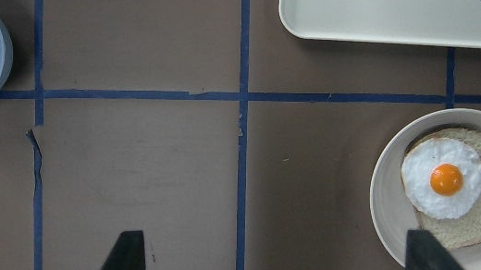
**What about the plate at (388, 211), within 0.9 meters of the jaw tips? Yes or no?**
yes

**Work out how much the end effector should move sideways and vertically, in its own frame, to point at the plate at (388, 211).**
right by 0.158 meters, down by 0.121 meters

